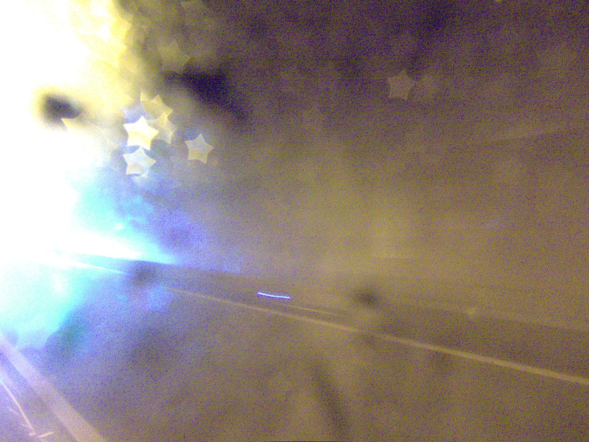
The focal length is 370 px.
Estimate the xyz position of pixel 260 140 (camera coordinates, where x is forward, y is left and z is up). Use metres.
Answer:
(8.94, 0.83, 1.90)

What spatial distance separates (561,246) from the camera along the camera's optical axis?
4831 millimetres

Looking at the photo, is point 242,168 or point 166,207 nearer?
point 242,168

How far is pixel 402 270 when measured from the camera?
6365mm

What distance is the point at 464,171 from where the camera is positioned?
5751 millimetres

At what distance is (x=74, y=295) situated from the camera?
26.4 feet

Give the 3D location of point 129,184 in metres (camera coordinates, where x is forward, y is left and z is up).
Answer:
(14.76, 6.52, 1.41)

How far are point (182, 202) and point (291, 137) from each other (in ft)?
17.1

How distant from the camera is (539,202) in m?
5.05

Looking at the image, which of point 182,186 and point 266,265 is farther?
point 182,186

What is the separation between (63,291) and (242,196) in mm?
4585

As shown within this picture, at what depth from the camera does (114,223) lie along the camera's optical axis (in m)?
16.2

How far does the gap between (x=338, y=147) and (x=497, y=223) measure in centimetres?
328

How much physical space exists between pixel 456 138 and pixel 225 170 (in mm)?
6135

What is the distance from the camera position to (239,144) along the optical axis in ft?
31.1

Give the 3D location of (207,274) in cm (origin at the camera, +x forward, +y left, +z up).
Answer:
(1050, 245, -148)

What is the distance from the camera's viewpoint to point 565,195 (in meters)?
4.84

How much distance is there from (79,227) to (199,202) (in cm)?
1214

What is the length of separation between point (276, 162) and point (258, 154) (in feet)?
2.11

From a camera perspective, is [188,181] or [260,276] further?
[188,181]

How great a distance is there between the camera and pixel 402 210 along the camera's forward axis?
6514 mm

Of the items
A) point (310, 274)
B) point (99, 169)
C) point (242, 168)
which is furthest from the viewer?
point (99, 169)

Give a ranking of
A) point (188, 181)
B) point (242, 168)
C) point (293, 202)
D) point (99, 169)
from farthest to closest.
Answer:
point (99, 169) → point (188, 181) → point (242, 168) → point (293, 202)
